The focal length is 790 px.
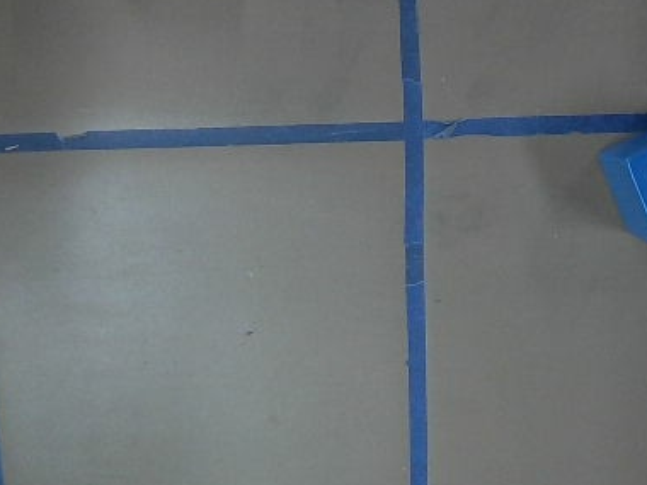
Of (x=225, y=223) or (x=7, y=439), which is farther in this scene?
(x=7, y=439)

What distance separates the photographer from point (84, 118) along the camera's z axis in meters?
0.433

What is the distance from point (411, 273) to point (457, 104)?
0.094m

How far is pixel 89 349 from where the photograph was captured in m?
0.455

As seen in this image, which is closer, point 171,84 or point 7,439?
point 171,84

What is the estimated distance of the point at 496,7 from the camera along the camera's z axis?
1.340 ft

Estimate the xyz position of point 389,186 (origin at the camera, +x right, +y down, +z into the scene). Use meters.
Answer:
(0.036, -0.030, 0.428)

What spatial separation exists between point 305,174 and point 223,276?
0.073 meters

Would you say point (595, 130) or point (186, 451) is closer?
point (595, 130)

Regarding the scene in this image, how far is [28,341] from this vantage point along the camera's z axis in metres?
0.456

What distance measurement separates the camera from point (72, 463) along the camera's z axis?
46.7cm

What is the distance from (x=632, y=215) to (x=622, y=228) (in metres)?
0.029

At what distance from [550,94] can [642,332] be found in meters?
0.142

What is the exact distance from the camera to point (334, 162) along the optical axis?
42.8 centimetres

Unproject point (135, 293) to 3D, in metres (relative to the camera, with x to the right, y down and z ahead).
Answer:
(-0.104, 0.028, 0.447)

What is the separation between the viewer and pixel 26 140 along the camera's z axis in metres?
0.437

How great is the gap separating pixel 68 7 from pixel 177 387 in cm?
21.3

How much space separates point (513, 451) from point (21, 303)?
11.41 inches

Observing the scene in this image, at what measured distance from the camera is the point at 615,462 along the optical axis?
44.5 centimetres

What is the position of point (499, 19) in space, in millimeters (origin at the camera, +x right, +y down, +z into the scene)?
(92, -116, 409)

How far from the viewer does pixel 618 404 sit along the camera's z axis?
0.439 metres
